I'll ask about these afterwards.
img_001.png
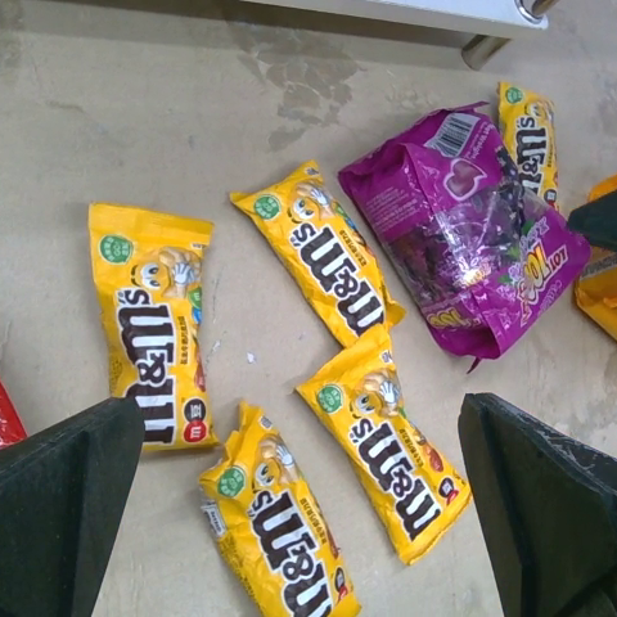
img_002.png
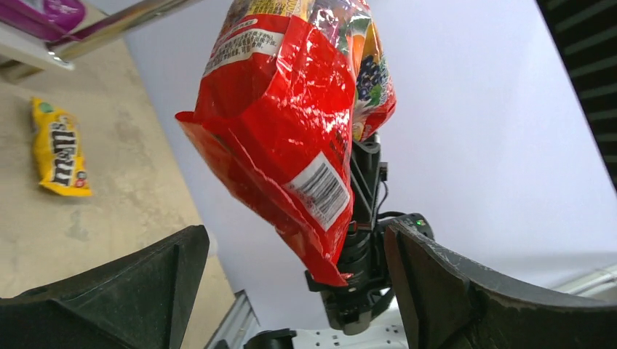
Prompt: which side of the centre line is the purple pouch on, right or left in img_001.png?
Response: right

